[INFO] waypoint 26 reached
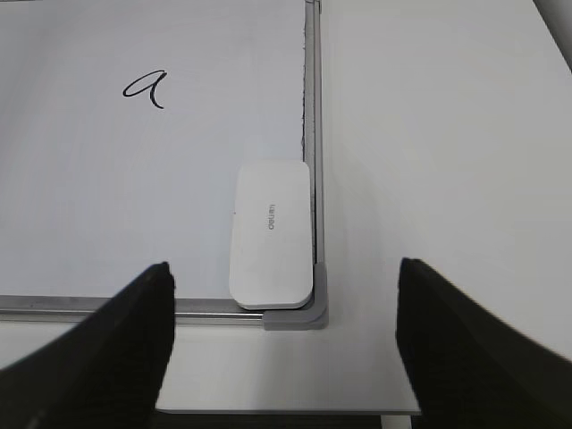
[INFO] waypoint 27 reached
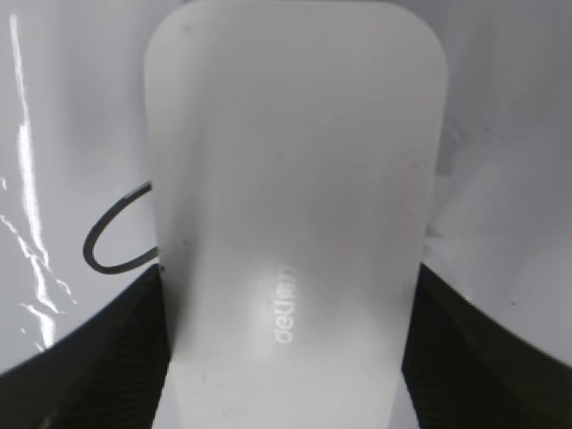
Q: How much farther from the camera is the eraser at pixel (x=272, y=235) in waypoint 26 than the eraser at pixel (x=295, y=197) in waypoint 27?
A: 250 millimeters.
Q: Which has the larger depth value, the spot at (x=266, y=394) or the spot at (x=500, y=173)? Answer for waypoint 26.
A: The spot at (x=500, y=173).
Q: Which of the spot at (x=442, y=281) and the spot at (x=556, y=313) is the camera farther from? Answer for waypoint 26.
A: The spot at (x=556, y=313).
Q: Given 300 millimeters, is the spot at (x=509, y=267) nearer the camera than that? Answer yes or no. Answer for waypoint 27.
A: Yes.
